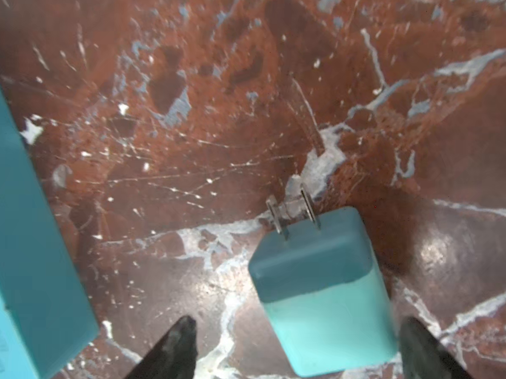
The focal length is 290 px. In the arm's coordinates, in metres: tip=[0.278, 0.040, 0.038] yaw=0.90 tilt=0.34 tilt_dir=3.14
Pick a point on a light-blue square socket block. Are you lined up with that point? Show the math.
Light-blue square socket block: at (314, 272)
Where the gripper would land: (293, 321)
Offset right in the picture ≈ 0.007 m
Offset up in the picture ≈ 0.017 m
Picture right, in the arm's axes = (cos(yaw), sin(yaw)) = (cos(0.90), sin(0.90)) = (0.622, 0.783)
Picture up, in the arm's axes = (-sin(yaw), cos(yaw)) = (-0.783, 0.622)
Move = offset right × picture right + offset up × picture up = 0.007 × (0.622, 0.783) + 0.017 × (-0.783, 0.622) = (-0.009, 0.016) m
Goal = tip + move = (0.278, 0.040) + (-0.009, 0.016) = (0.269, 0.056) m
Distance to move = √((-0.009)² + 0.016²) = 0.018 m
Lined up (within 0.02 m)? 0.018 < 0.02, so yes
